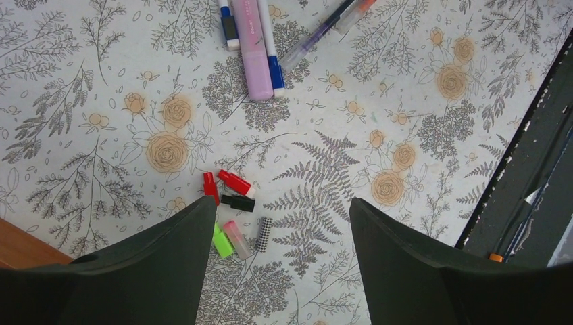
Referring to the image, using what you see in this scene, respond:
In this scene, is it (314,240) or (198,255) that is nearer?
(198,255)

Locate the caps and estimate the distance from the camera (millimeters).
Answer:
(235,182), 285 millimeters

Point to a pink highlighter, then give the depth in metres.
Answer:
(248,51), 0.279 metres

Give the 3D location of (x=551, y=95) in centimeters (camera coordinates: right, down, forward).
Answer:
(33.2, -8.9, 36.3)

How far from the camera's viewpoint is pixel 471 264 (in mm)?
66

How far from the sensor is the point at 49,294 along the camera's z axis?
4.8 centimetres

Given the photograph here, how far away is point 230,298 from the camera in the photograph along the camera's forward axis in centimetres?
29.9

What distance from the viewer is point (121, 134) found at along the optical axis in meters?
0.28

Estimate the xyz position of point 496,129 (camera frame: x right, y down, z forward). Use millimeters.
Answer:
(255, -44, 351)

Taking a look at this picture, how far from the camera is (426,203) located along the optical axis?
1.105 ft

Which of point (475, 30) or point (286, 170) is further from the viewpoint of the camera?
point (475, 30)

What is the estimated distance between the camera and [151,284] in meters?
0.08

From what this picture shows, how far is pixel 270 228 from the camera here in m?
0.30

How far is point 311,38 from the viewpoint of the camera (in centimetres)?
29.9

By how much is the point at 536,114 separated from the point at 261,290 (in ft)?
1.29

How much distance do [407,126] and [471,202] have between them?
4.86 inches

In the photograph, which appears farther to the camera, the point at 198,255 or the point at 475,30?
the point at 475,30

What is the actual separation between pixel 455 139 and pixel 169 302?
352 mm

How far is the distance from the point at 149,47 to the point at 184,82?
0.05m
